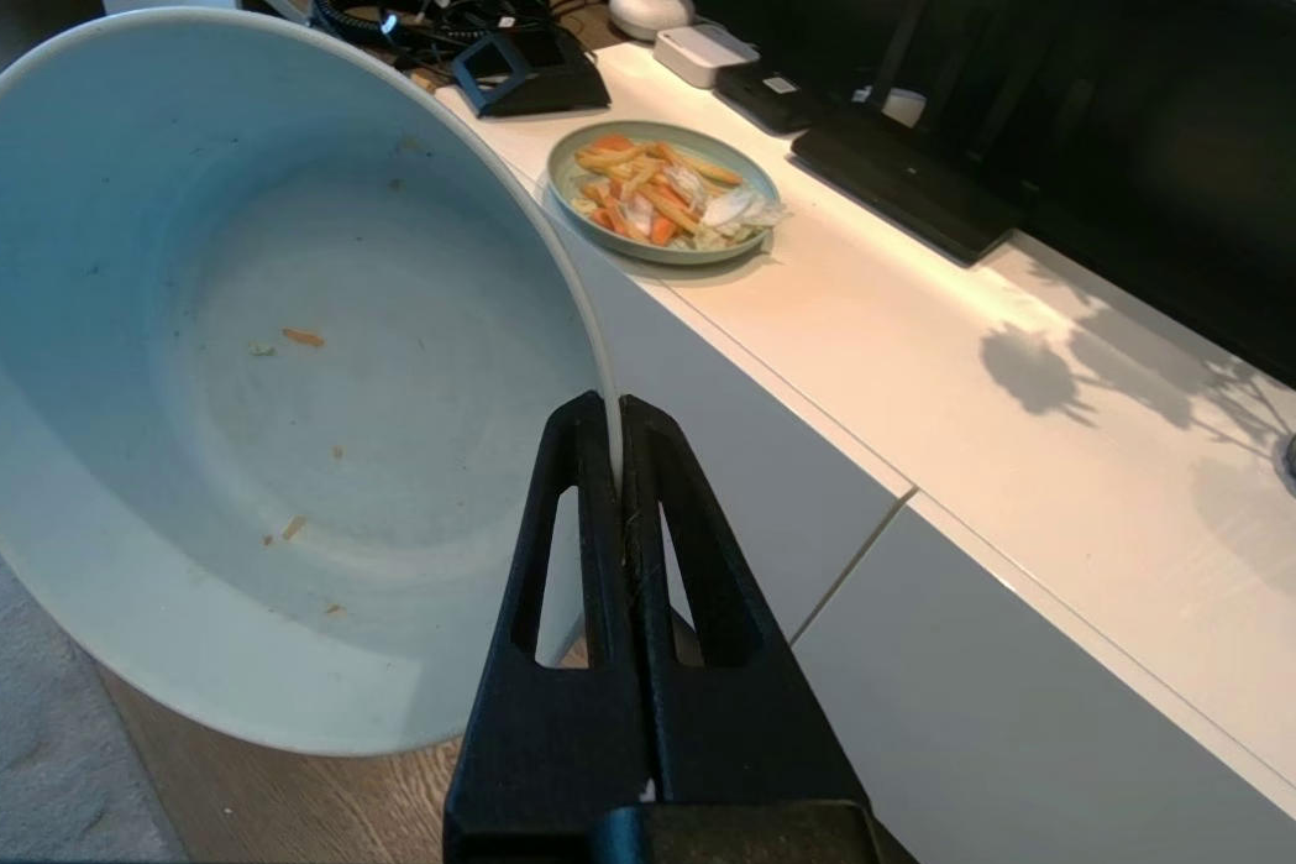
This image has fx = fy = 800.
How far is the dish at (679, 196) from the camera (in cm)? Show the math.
True size ≈ 19.5 cm
Opposite edges: (549, 168), (780, 219)
Apparent size = sqrt((780 - 549)^2 + (219 - 168)^2) = 237 px
Depth = focal length * true size / apparent size = 800 * 19.5 / 237 = 65.8 cm
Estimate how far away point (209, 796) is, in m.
0.712
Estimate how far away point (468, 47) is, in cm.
76.7
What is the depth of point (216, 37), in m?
0.109
